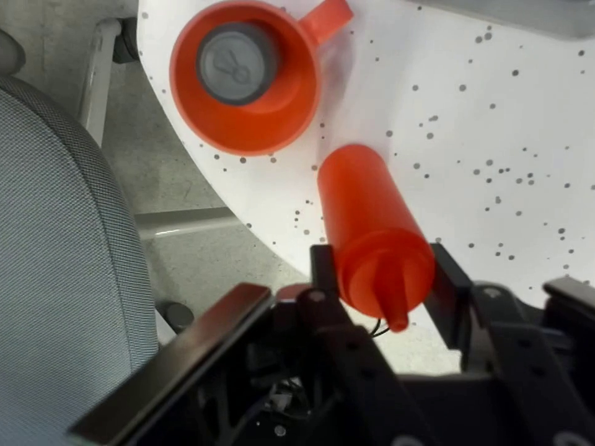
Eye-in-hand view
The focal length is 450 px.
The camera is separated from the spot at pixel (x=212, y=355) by 3.9 inches.
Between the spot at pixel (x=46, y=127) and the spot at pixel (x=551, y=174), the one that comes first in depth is the spot at pixel (x=551, y=174).
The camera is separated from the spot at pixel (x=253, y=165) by 9.2 inches.
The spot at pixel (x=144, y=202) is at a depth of 34.9 inches.
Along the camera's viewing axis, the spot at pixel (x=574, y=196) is 8.9 inches out.
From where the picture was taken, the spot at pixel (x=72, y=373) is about 17.1 inches away.
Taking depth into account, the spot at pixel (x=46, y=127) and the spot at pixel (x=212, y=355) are 12.9 inches apart.
